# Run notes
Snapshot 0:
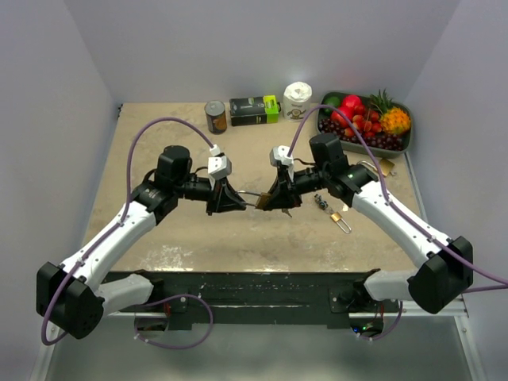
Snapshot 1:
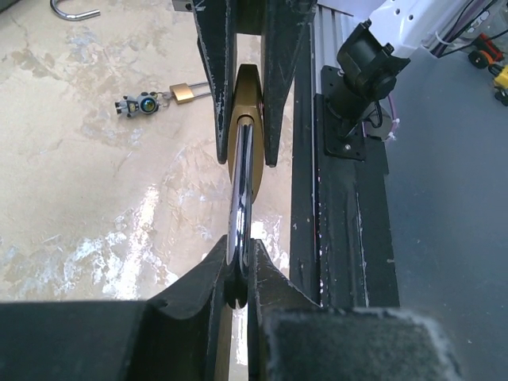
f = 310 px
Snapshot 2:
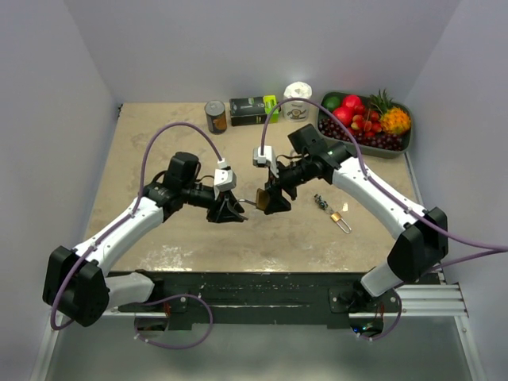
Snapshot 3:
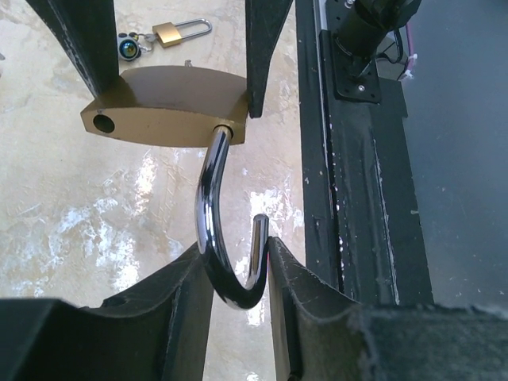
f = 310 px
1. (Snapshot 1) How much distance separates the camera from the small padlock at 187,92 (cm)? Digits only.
45.9
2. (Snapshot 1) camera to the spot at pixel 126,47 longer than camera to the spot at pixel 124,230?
yes
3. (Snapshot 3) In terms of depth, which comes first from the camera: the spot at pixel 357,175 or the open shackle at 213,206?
open shackle at 213,206
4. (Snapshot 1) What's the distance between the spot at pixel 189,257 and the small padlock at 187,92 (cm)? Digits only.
24.3
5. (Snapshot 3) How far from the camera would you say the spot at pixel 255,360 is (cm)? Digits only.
29.1
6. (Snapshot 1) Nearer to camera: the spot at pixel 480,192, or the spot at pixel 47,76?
spot at pixel 47,76
